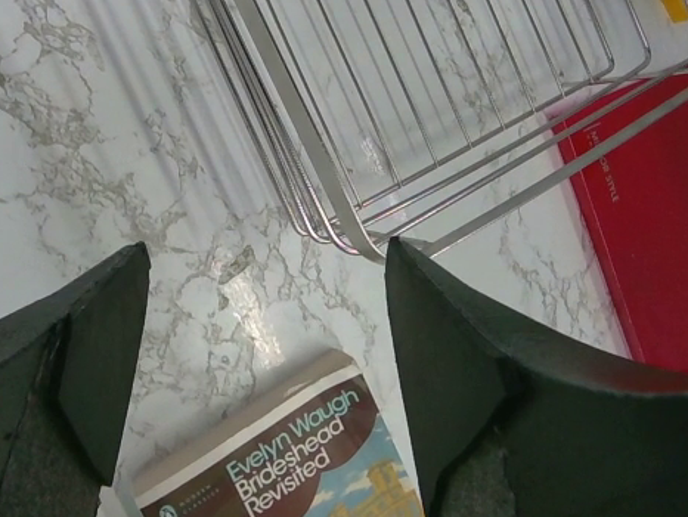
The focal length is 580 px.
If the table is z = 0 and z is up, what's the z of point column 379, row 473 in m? about 0.026 m
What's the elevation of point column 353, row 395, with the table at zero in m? about 0.028 m
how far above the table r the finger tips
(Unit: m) about 0.165 m
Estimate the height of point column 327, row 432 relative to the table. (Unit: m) about 0.025 m
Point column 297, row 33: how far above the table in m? about 0.000 m
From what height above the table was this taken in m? about 0.305 m
